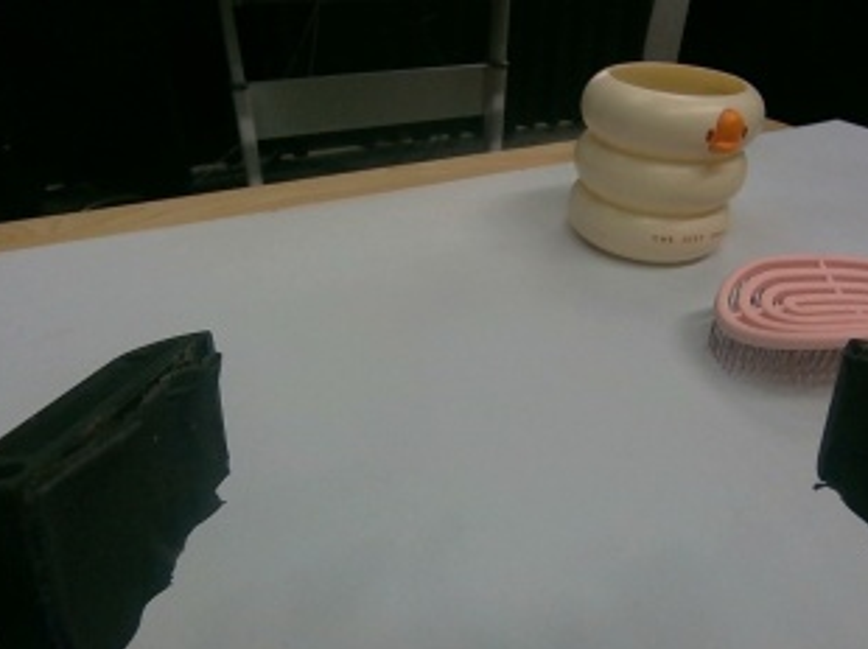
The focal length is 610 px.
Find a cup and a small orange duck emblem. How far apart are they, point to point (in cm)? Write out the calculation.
Cup: pixel (673, 113), depth ~ 31.9 cm
Small orange duck emblem: pixel (726, 135), depth ~ 32.0 cm
Difference in the image plane ~ 3.1 cm
Depth difference = 32.0 - 31.9 = 0.1 cm
Distance = sqrt(difference in the image plane**2 + depth difference**2) = sqrt(3.1**2 + 0.1**2) = 3.1 cm
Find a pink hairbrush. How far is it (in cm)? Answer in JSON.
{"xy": [799, 303], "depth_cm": 28.3}
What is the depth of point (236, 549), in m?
0.202
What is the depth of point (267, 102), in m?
1.621
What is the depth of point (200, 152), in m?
1.871
